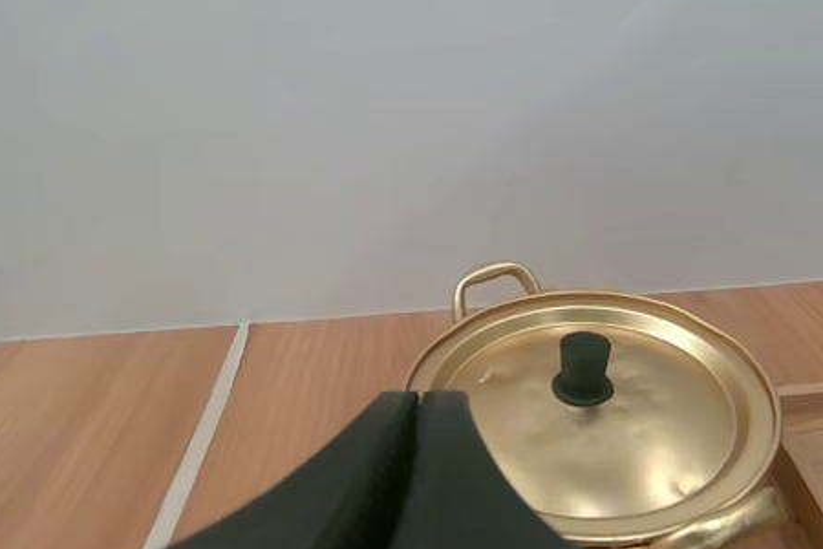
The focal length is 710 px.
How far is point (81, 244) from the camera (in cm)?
48.9
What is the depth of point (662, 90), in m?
0.469
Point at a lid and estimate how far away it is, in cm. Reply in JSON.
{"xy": [626, 418], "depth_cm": 30.4}
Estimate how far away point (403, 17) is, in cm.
43.5
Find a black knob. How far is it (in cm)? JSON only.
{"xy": [582, 383], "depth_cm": 31.1}
